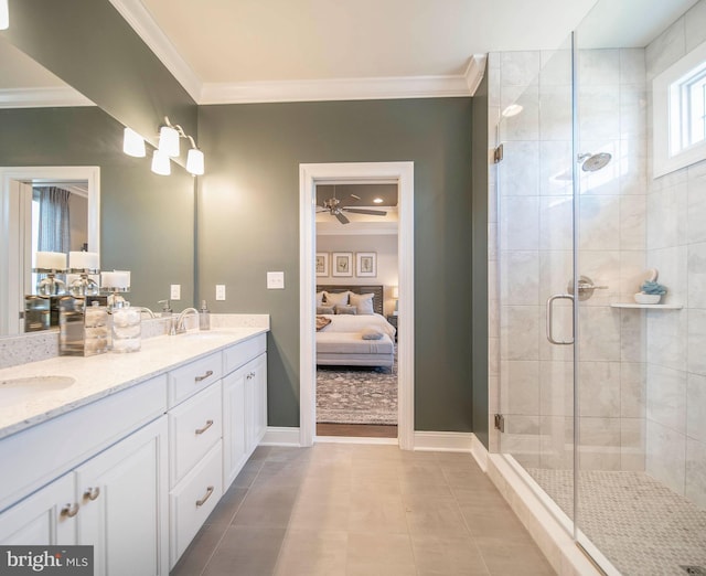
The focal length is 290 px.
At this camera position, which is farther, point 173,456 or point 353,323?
point 353,323

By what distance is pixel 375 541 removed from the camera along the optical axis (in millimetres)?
1307

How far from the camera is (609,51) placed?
163cm

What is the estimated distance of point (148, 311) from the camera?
5.71 ft

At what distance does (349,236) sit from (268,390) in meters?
4.42

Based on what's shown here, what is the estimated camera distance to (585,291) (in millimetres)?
1605

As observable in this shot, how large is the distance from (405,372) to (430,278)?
0.70m

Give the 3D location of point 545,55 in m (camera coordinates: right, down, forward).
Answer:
(1.22, -1.47, 1.83)

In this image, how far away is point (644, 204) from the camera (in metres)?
1.66

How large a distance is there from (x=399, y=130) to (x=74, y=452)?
2329 millimetres

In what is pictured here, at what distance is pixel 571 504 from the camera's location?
1.34m

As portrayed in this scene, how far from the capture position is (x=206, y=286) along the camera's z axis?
2.18 metres

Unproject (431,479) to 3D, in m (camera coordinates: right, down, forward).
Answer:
(0.48, 1.17, 1.75)

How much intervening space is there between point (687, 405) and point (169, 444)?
97.5 inches

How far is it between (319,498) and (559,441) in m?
1.41

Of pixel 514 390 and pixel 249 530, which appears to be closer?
pixel 249 530

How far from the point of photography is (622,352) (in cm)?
170

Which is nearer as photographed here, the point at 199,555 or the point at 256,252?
the point at 199,555

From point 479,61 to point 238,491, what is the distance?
9.84 ft

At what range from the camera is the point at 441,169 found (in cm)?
209

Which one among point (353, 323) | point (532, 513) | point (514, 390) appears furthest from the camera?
point (353, 323)

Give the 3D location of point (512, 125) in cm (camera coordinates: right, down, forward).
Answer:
(100, -102, 181)

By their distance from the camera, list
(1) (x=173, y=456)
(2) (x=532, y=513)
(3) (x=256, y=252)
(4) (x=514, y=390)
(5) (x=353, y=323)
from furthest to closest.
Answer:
1. (5) (x=353, y=323)
2. (3) (x=256, y=252)
3. (4) (x=514, y=390)
4. (2) (x=532, y=513)
5. (1) (x=173, y=456)
